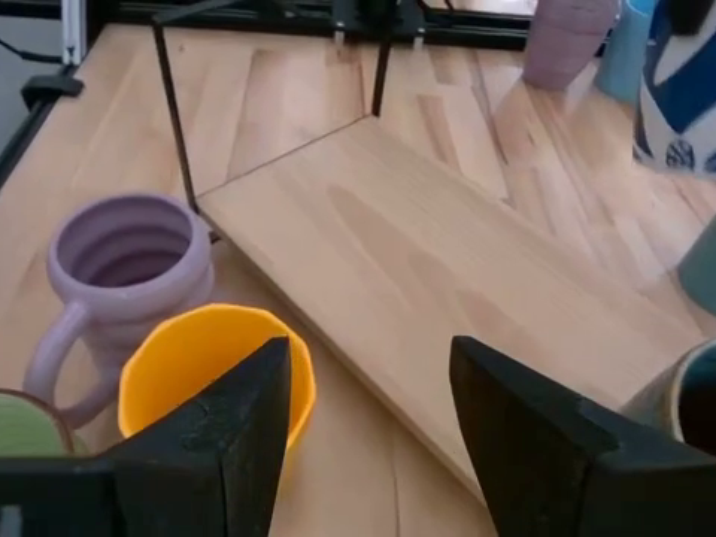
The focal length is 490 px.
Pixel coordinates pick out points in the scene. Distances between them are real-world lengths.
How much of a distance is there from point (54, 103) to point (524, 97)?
0.548 meters

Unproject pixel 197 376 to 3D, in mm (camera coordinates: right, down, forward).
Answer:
(-91, 61, 267)

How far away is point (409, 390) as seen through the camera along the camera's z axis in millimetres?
291

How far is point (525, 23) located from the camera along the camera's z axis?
716mm

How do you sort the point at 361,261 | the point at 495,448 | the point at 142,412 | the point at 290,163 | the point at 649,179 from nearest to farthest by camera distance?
the point at 495,448 < the point at 142,412 < the point at 361,261 < the point at 290,163 < the point at 649,179

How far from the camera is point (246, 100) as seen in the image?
54.4cm

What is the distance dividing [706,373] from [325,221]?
25.0cm

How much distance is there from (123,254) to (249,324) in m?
0.107

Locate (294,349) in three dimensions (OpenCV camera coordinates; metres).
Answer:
(-0.032, 0.041, 0.241)

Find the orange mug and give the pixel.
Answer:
(208, 372)

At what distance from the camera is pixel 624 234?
46.8 cm

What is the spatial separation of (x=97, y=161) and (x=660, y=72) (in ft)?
1.480

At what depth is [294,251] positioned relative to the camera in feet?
1.143

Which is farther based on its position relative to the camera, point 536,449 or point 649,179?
point 649,179

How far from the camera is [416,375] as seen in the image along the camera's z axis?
298 mm

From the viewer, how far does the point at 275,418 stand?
83 millimetres

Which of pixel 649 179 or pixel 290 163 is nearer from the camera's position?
pixel 290 163

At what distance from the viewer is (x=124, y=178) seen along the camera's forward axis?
43.9cm
